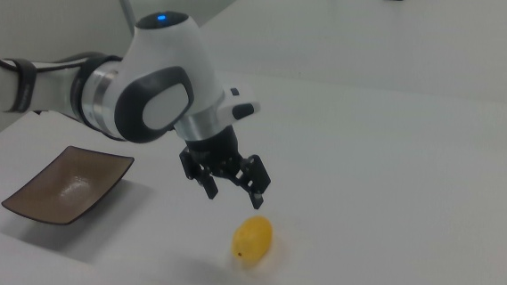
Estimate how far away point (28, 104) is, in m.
0.665
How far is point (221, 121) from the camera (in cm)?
76.9
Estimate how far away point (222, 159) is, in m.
0.808
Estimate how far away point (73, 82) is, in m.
0.703
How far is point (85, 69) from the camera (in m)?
0.705
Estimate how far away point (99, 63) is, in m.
0.710
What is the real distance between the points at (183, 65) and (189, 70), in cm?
1.2
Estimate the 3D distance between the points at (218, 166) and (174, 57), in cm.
22.5
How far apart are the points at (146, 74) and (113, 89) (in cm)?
4.3
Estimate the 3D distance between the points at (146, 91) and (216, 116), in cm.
13.4
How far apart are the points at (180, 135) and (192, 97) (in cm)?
8.9
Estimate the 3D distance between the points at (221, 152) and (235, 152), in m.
0.029
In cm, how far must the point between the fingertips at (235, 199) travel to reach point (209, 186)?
4.9
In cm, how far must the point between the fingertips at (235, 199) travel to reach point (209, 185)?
4.9
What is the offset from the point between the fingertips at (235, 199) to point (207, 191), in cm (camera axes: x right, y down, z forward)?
-4.8, -1.1, 0.4
